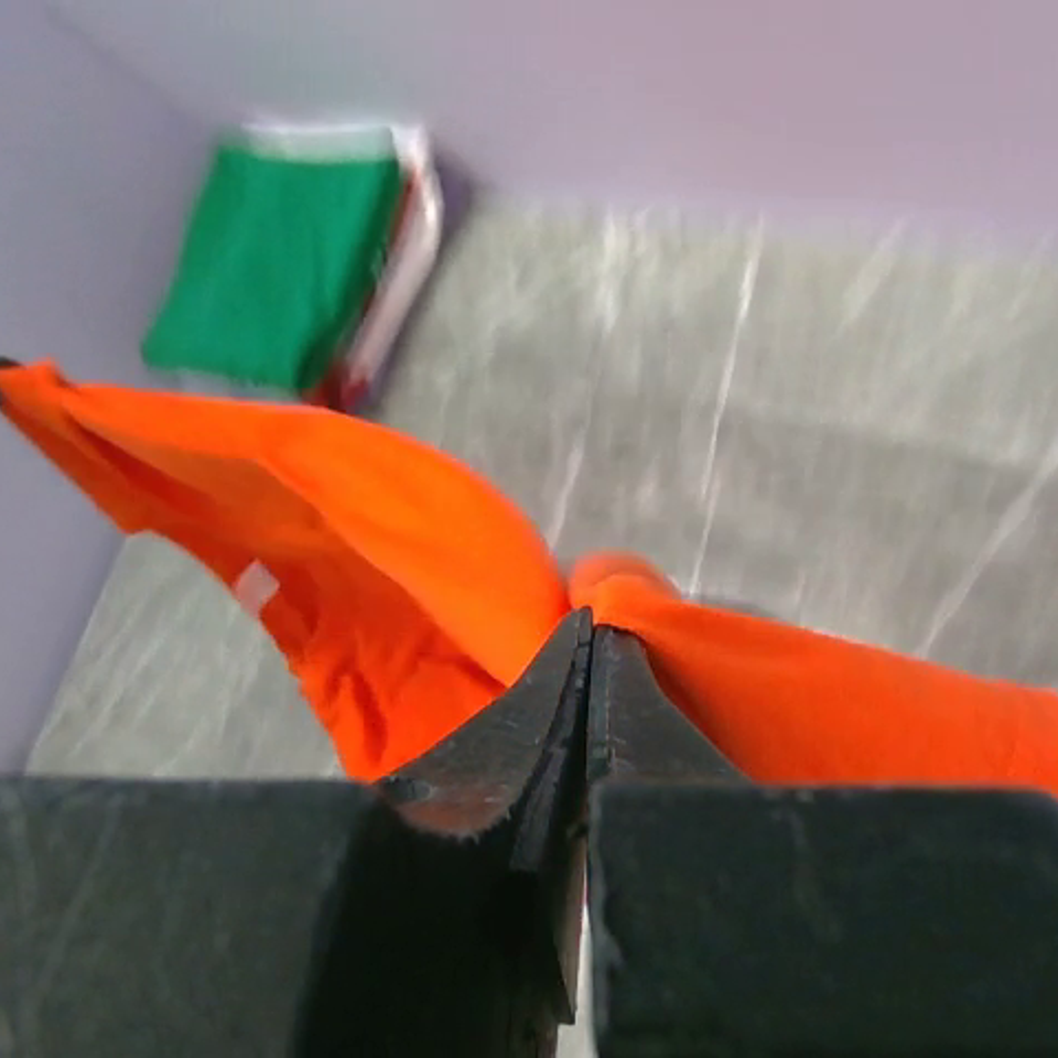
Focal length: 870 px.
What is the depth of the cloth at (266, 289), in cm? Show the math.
Actual span: about 18.7 cm
Edges: (233, 378), (316, 162)
Apparent span = sqrt((316 - 233)^2 + (378 - 162)^2) = 231 px
Distance = focal length * actual span / apparent span = 870 * 18.7 / 231 = 70.4 cm
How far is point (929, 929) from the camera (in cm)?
3.1
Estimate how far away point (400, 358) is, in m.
0.701
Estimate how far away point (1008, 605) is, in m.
0.432
